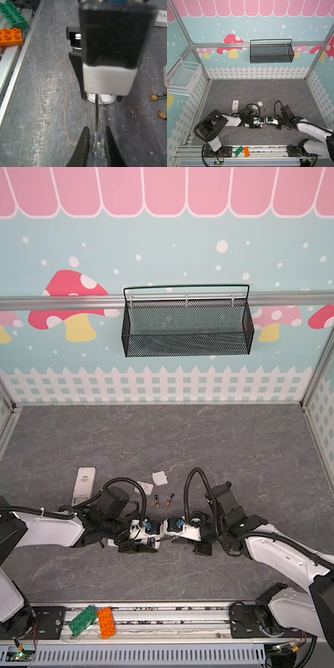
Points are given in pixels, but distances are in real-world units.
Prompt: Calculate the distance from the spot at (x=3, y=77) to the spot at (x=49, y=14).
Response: approx. 18.3 cm

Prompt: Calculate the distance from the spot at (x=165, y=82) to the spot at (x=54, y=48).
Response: approx. 25.7 cm

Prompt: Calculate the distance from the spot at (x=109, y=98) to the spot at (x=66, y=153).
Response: approx. 10.3 cm

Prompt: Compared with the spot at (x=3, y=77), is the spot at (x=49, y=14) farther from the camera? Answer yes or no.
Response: yes

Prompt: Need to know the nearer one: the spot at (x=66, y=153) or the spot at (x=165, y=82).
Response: the spot at (x=66, y=153)

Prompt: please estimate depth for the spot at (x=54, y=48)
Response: approx. 21.9 cm

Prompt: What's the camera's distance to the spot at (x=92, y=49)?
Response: approx. 4.3 cm

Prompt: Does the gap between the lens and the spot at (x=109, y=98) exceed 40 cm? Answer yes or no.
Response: no

